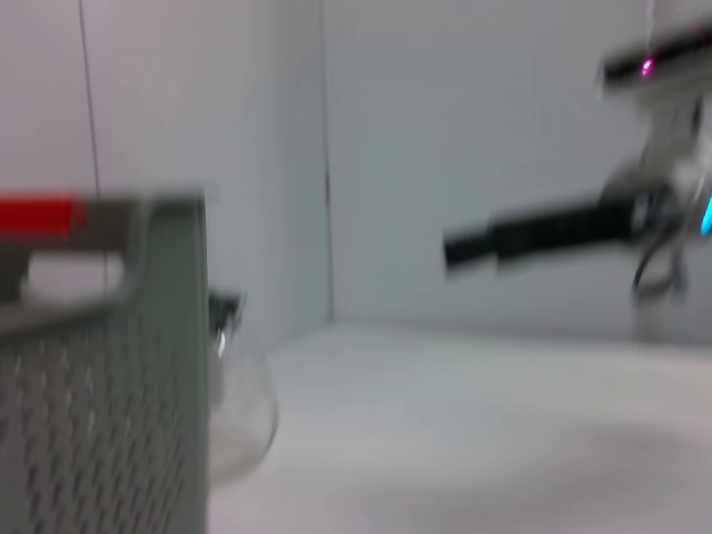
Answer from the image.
Find the depth of point x=366, y=164. In inches, please.
35.6 in.
please estimate depth for point x=17, y=241
In inches, please.
17.4 in.
How far is point x=125, y=79 from me, looking through this camera in inches?
24.2 in.
Distance from camera to point x=228, y=350: does it exceed 10 in?
Yes.
Point x=127, y=287 closer than 20 in to the lens?
Yes.
Please tell me the depth of point x=278, y=371 as seen from the camera. In inches, please.
28.8 in.
Distance of point x=679, y=88 from the lens in inches?
15.8 in.
